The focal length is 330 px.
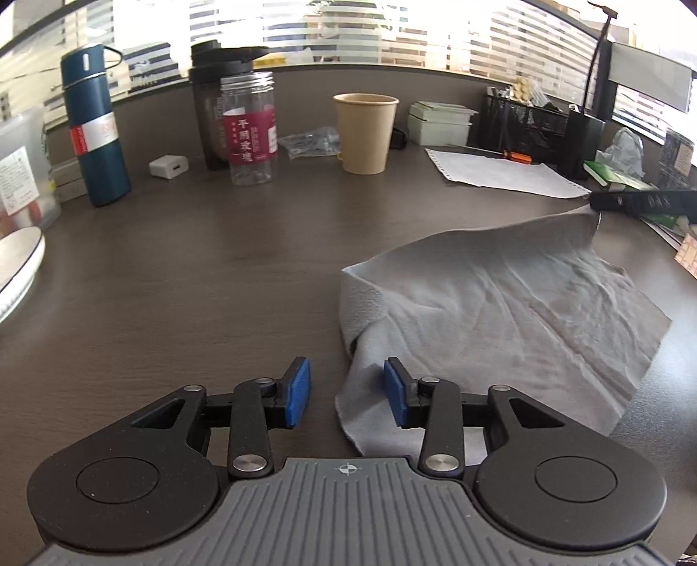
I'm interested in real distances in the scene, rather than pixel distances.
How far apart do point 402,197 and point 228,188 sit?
204mm

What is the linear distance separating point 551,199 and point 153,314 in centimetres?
46.9

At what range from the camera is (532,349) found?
169 mm

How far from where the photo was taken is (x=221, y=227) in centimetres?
29.2

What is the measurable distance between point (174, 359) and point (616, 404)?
27.0 cm

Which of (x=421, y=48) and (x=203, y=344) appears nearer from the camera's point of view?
(x=203, y=344)

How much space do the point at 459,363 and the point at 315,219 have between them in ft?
0.64

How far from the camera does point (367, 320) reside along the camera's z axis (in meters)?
0.17

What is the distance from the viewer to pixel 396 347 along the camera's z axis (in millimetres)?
169

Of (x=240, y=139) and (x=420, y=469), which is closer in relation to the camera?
(x=420, y=469)

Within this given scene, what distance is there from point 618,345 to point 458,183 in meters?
0.28

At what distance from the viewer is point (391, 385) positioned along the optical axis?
0.12 m

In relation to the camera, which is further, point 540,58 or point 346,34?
point 540,58

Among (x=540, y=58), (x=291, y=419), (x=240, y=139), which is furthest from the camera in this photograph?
(x=540, y=58)

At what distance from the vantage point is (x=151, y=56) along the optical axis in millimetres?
339

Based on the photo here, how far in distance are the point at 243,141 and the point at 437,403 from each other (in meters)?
0.34

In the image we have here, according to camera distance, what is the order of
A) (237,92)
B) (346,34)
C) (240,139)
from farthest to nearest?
(346,34)
(240,139)
(237,92)

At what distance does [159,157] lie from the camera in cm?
43.8

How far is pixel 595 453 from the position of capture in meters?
0.05

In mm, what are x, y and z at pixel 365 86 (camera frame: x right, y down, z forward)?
(29, -337, 462)

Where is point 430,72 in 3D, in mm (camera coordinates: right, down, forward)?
(144, -382, 462)

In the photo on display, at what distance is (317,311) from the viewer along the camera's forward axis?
21.0 centimetres

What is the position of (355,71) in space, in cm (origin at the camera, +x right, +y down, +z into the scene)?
(1.2, -35.6, 44.1)
